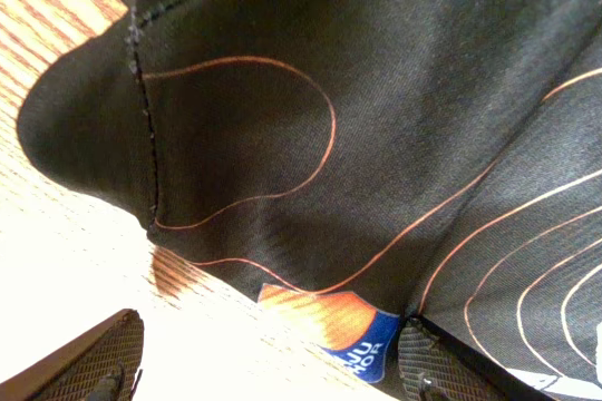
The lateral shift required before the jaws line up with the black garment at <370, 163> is two centimetres right.
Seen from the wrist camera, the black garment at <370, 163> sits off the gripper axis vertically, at five centimetres up.
